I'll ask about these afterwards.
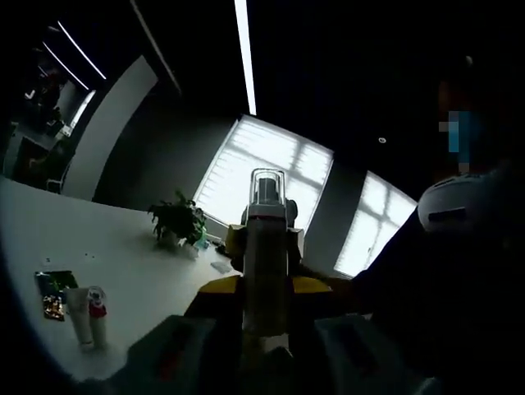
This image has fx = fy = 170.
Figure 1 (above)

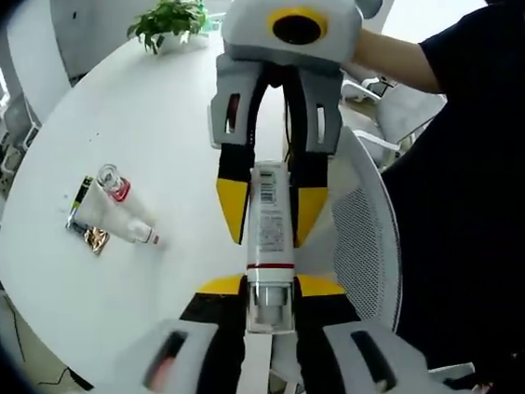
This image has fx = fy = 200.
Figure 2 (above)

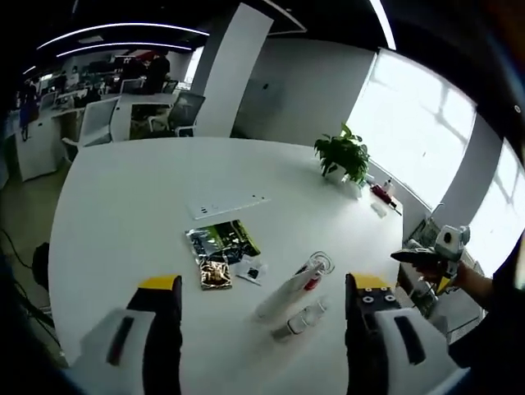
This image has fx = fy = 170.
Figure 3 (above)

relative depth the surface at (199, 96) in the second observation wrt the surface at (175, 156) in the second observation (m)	0.1
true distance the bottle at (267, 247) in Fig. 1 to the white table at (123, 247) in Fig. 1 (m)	0.9
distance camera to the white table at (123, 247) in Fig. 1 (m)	0.6
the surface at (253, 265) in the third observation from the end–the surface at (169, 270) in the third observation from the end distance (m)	0.8
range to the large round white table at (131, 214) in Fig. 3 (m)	0.3
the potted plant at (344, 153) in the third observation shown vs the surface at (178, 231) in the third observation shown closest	surface at (178, 231) in the third observation shown
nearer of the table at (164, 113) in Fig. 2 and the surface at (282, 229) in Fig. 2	surface at (282, 229) in Fig. 2
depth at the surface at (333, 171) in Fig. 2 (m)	0.4
